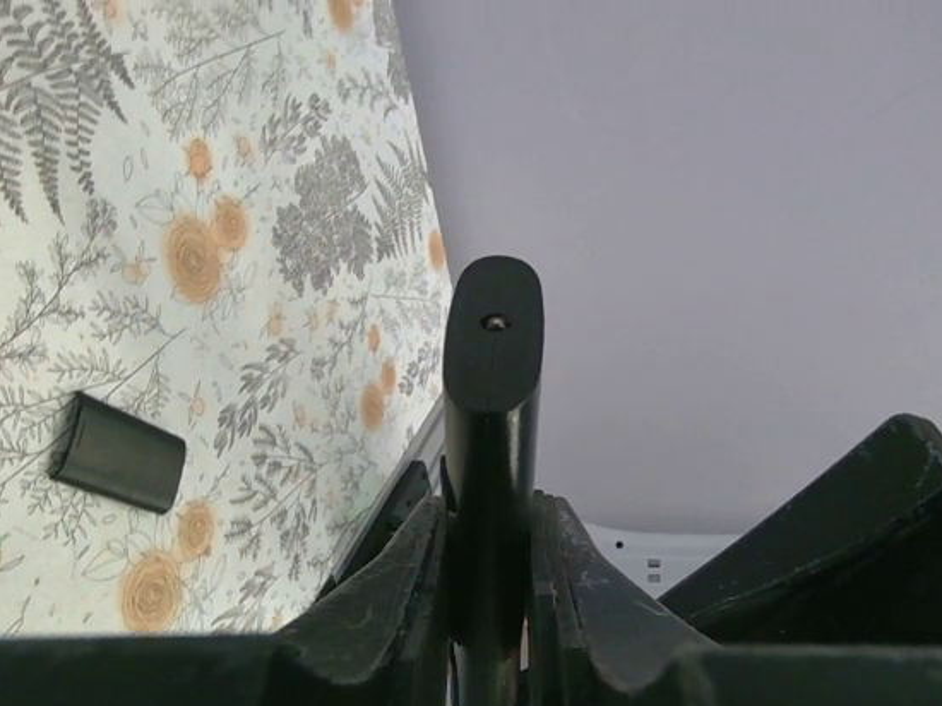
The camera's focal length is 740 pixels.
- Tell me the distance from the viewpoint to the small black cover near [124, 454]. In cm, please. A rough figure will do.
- About 33cm.
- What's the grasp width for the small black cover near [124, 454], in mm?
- About 37mm.
